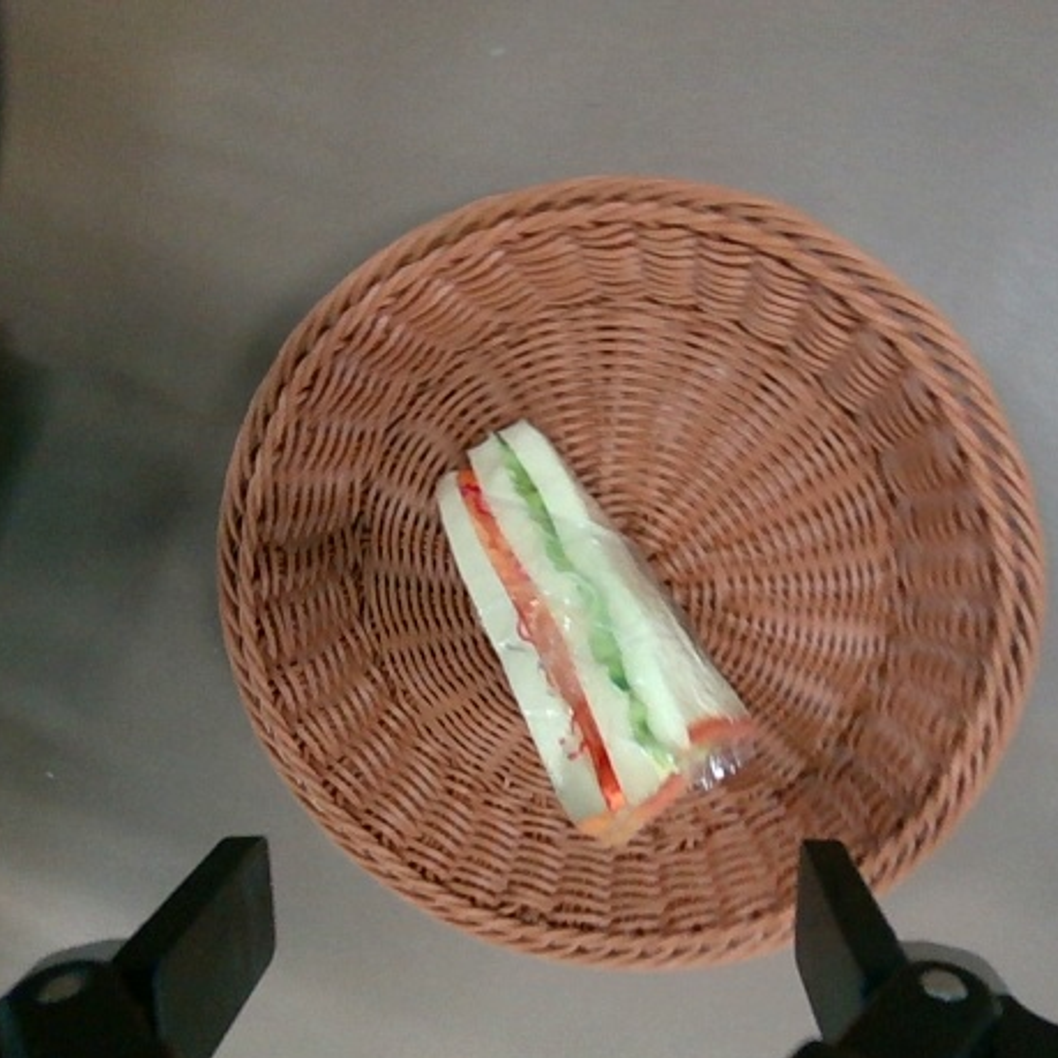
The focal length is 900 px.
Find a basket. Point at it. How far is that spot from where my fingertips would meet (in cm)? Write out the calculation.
Where the fingertips would meet: pixel (541, 851), depth ~ 16.3 cm
Basket: pixel (833, 439), depth ~ 33.4 cm
Forward = object depth - fingertip depth = 33.4 - 16.3 = 17.1 cm
Right of the fingertips ~ 9.6 cm
Down from the fingertips ~ -9.9 cm
Distance = sqrt(forward**2 + right**2 + down**2) = sqrt(17.1**2 + 9.6**2 + (-9.9)**2) = 22.0 cm
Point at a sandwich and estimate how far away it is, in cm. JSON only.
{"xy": [584, 635], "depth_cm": 27.5}
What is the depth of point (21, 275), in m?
0.364
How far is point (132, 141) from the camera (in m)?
0.346
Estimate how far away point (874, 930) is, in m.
0.117
